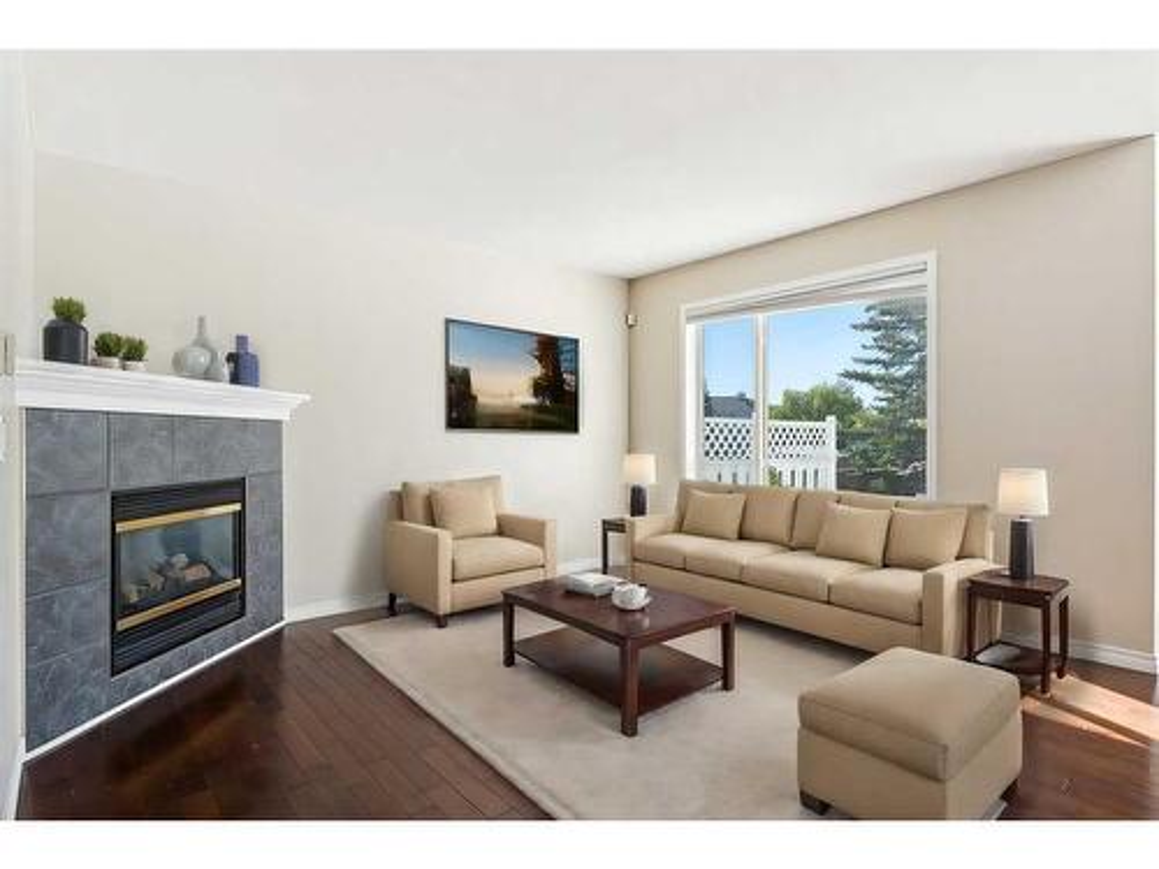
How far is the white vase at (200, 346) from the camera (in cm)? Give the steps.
Edges: (205, 316), (182, 377)
Real size ≈ 33.3 cm
Size in pixels = sqrt((205 - 182)^2 + (377 - 316)^2) = 65 px
Focal length ≈ 640 px
Depth = focal length * real size / size in pixels = 640 * 33.3 / 65 = 327.9 cm
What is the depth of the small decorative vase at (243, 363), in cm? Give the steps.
Edges: (243, 334), (243, 386)
Real size ≈ 28.6 cm
Size in pixels = 386 - 334 = 52 px
Depth = focal length * real size / size in pixels = 640 * 28.6 / 52 = 352.0 cm
